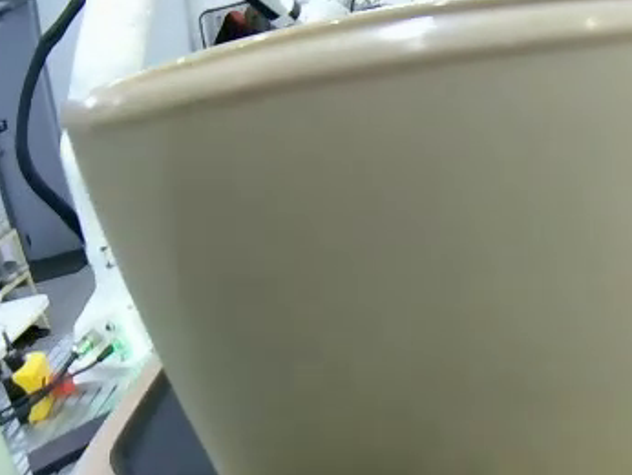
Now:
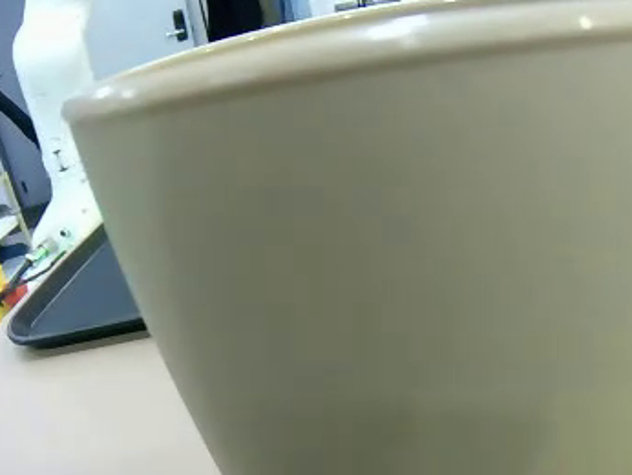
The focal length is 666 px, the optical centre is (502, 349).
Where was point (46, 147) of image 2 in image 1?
[92, 241]
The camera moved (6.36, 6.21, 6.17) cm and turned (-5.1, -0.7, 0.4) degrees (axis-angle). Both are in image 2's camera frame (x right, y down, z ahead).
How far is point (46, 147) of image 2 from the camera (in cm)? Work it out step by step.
In image 1: (92, 241)
Lens distortion: too large to triangulate
Depth ≈ 75.5 cm
